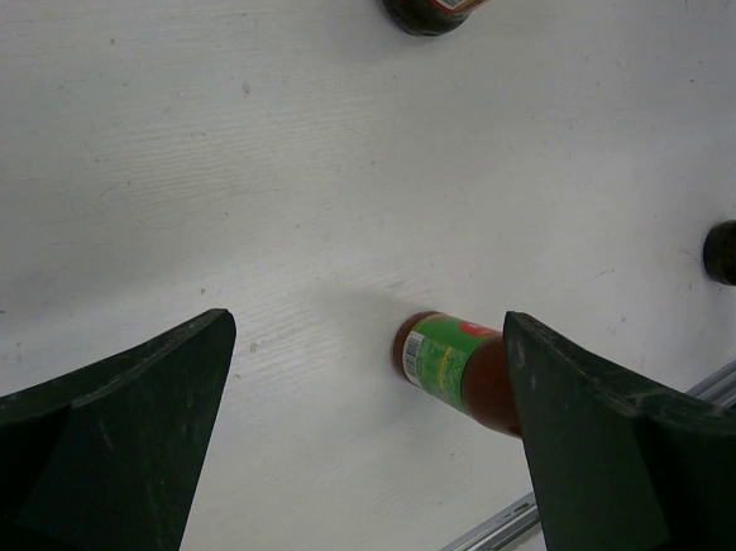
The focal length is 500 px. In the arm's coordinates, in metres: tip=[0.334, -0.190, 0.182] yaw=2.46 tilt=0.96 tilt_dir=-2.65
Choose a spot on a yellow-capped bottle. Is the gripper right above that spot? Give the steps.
Yellow-capped bottle: pixel (447, 360)
Going straight down, the gripper lands at: (245, 287)
Gap right in the picture ~ 0.099 m
Gap up in the picture ~ -0.041 m
Picture right, in the arm's axes = (cos(yaw), sin(yaw)) = (cos(2.46), sin(2.46)) = (-0.777, 0.630)
Picture up, in the arm's axes = (-sin(yaw), cos(yaw)) = (-0.630, -0.777)
Move = gap right * picture right + gap up * picture up = 0.099 * (-0.777, 0.630) + (-0.041) * (-0.630, -0.777) = (-0.051, 0.094) m
Goal = tip + move = (0.334, -0.190) + (-0.051, 0.094) = (0.283, -0.096) m
Distance to move = sqrt((-0.051)**2 + 0.094**2) = 0.107 m
Lined up (within 0.02 m)? 0.107 >= 0.02, so no
